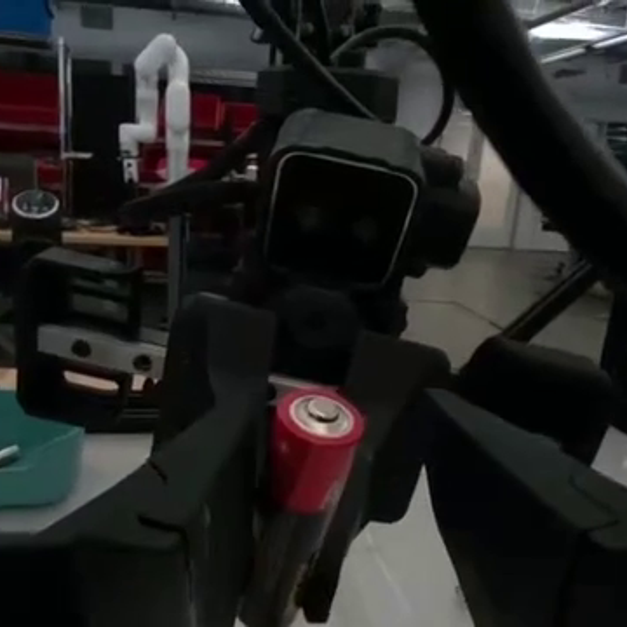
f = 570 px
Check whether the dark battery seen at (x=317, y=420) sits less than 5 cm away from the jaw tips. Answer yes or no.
yes
